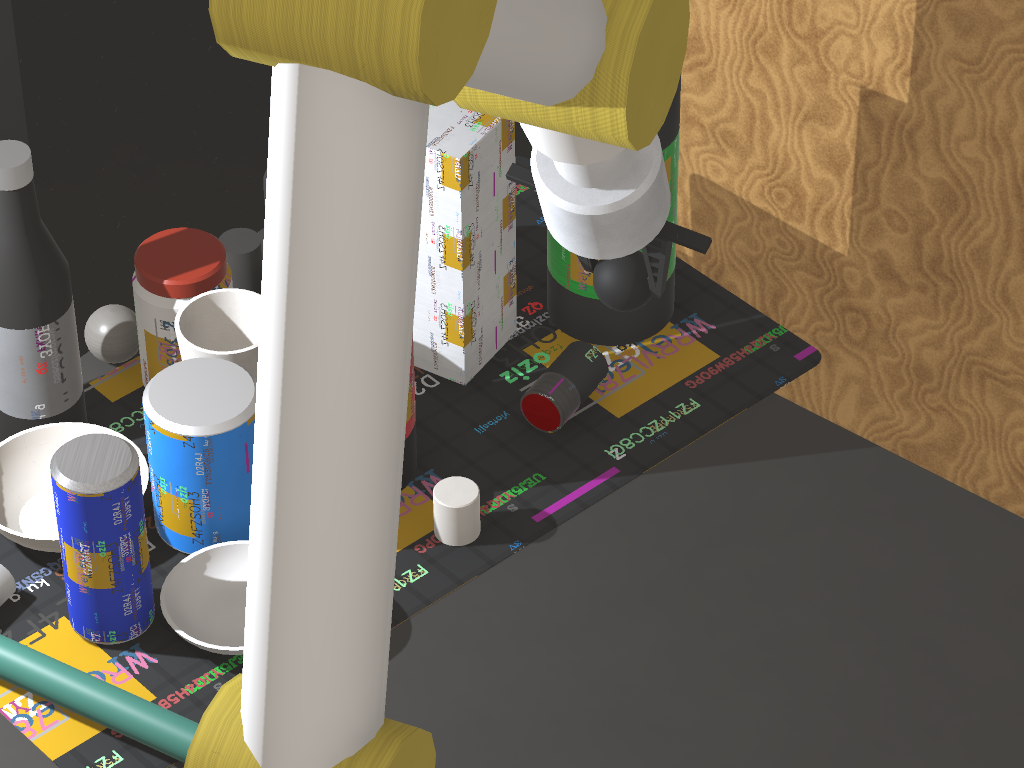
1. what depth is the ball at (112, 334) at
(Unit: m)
2.25
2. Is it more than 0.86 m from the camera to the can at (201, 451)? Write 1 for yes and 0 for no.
1
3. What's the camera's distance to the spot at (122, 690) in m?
2.01
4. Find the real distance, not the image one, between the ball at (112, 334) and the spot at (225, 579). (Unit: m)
0.23
